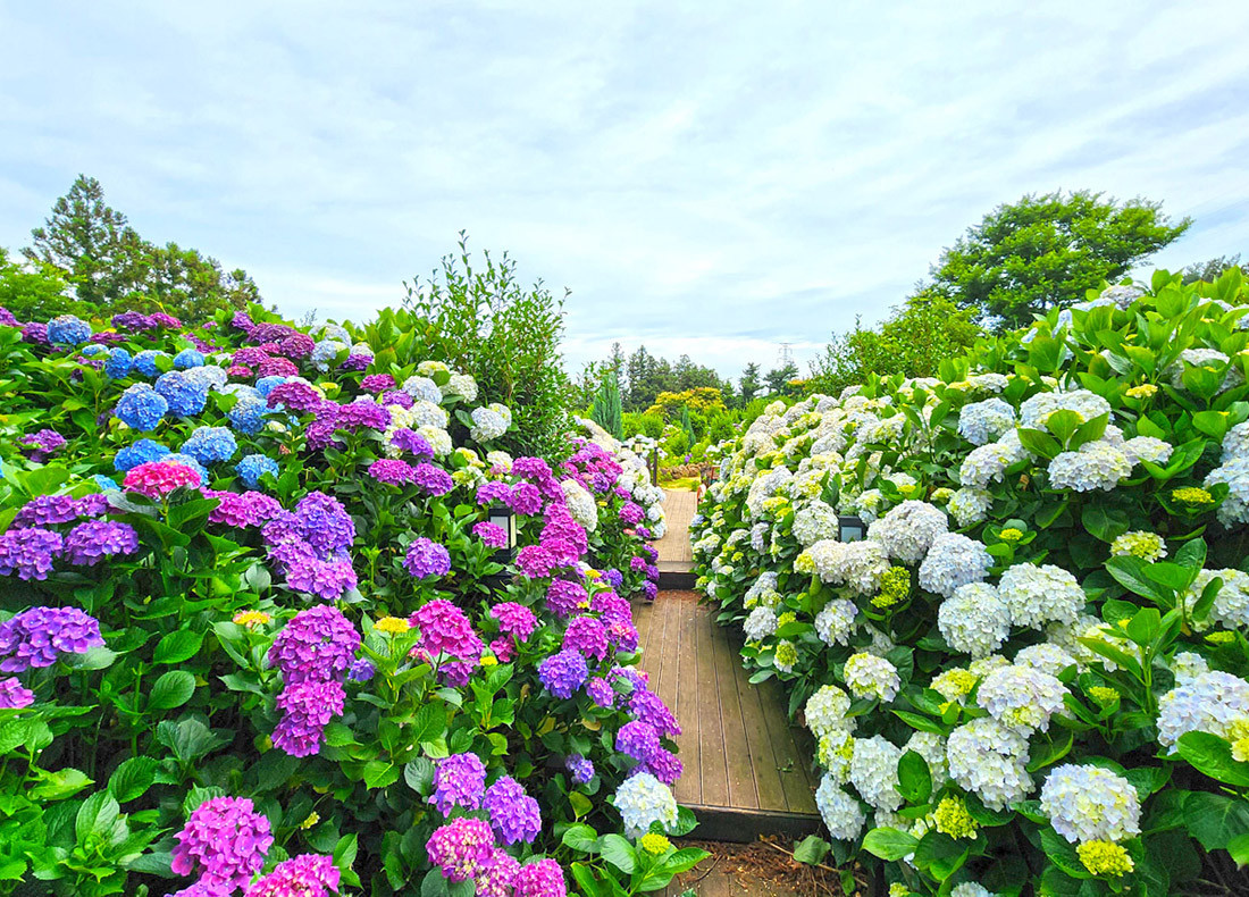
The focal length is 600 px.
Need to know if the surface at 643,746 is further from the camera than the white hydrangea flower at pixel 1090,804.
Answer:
yes
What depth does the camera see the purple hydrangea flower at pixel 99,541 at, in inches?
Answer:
Its depth is about 43.0 inches.
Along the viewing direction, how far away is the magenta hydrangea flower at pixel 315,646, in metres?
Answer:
That's 1.067 metres.
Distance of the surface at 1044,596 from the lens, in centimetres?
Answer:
130.2 centimetres, roughly.
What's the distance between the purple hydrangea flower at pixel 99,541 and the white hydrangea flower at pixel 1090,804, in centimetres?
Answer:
About 180.5 centimetres, straight-line.
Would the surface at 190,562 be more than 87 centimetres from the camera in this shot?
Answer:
yes
